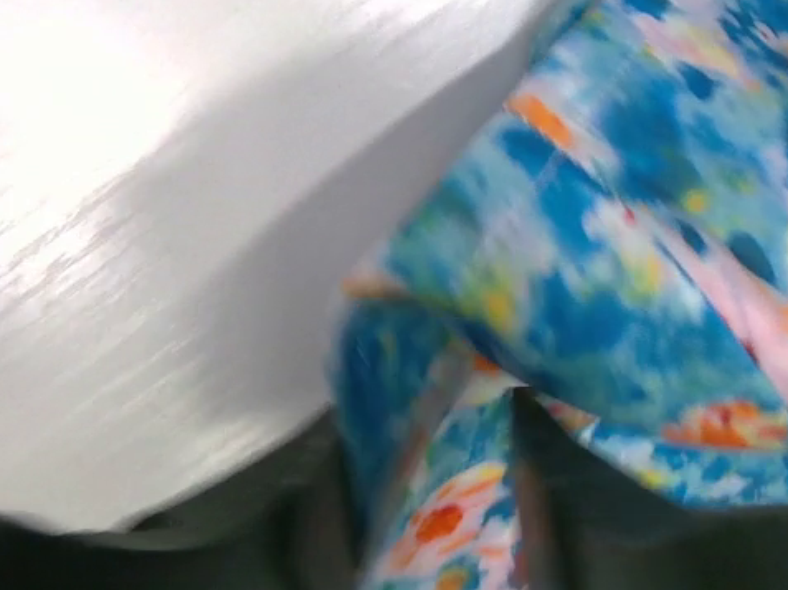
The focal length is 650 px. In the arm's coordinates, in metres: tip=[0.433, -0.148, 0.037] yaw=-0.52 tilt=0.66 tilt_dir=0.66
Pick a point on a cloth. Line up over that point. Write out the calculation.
Cloth: pixel (714, 233)
Going straight down, the gripper lands at: (440, 380)
Gap right in the image ≈ 0.057 m
Gap up in the image ≈ 0.034 m
Image right, in the arm's axes = (cos(yaw), sin(yaw)) = (cos(-0.52), sin(-0.52)) = (0.868, -0.497)
Image up, in the arm's axes = (-sin(yaw), cos(yaw)) = (0.497, 0.868)
Move = gap right × image right + gap up × image up = 0.057 × (0.868, -0.497) + 0.034 × (0.497, 0.868) = (0.066, 0.001) m
New position = tip + move = (0.433, -0.148) + (0.066, 0.001) = (0.499, -0.147) m
Length of the move = √(0.066² + 0.001²) = 0.066 m
Lined up before moving (within 0.02 m)? 0.066 ≥ 0.02, so no
